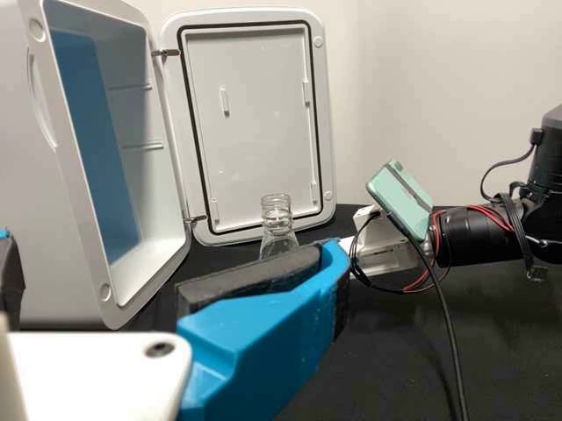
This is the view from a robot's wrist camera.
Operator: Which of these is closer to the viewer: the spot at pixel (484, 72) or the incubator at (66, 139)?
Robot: the incubator at (66, 139)
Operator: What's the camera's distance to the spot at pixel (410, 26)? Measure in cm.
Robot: around 71.2 cm
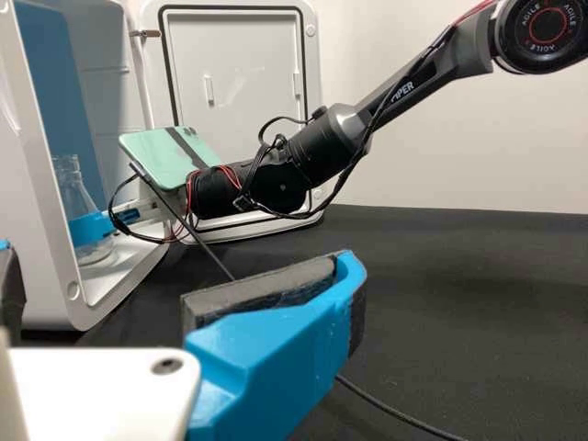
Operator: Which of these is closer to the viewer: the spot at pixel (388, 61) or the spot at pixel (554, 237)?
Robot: the spot at pixel (554, 237)
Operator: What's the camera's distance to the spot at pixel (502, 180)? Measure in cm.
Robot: around 74.9 cm
